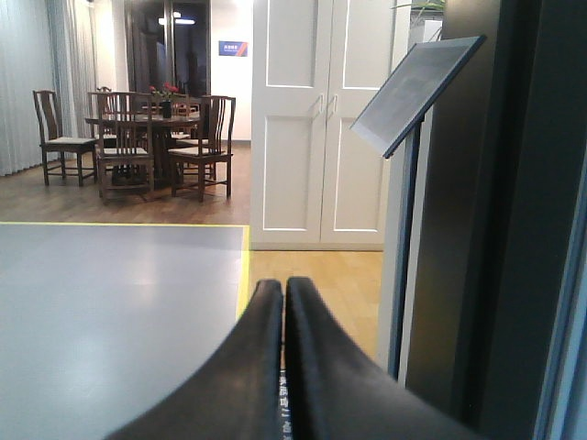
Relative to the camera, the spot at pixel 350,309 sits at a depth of 221 centimeters.
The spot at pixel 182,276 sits 253 centimeters from the camera.
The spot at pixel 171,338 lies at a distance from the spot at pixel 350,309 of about 86 centimeters.
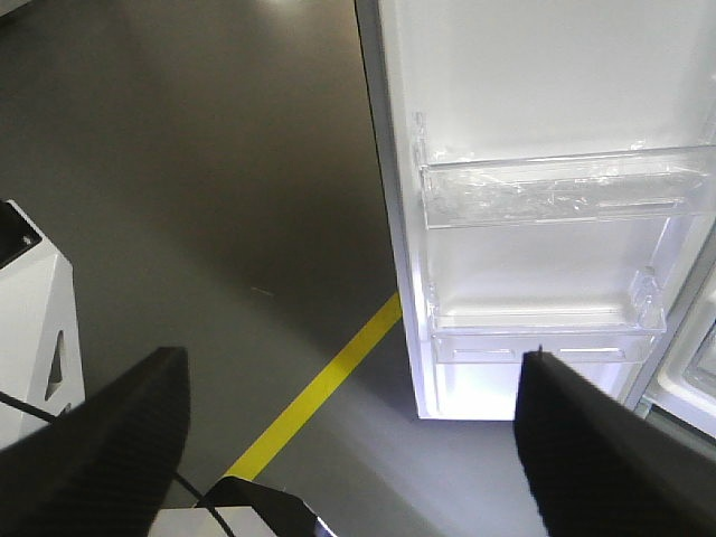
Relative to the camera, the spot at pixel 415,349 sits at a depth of 82 centimeters.
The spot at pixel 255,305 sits 140 centimeters from the camera.
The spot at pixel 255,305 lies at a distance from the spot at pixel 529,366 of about 133 centimeters.
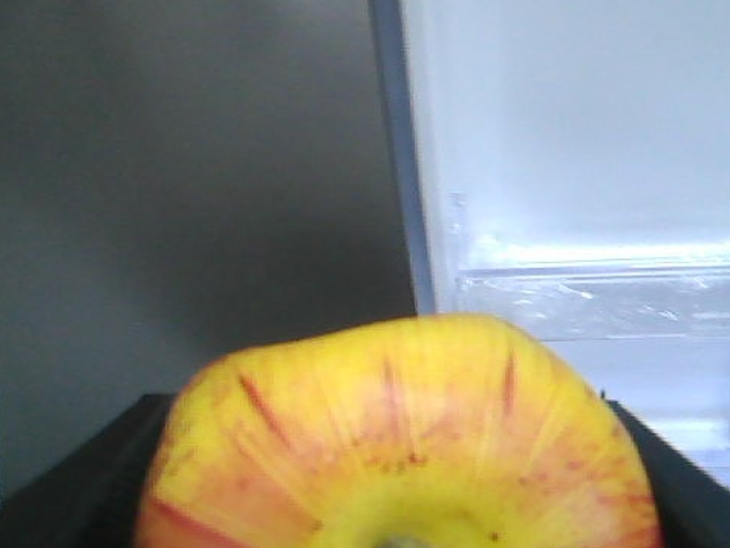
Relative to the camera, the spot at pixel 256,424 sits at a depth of 9 centimeters.
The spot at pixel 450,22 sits 43 centimeters from the camera.
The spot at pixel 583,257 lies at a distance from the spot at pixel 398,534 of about 53 centimeters.
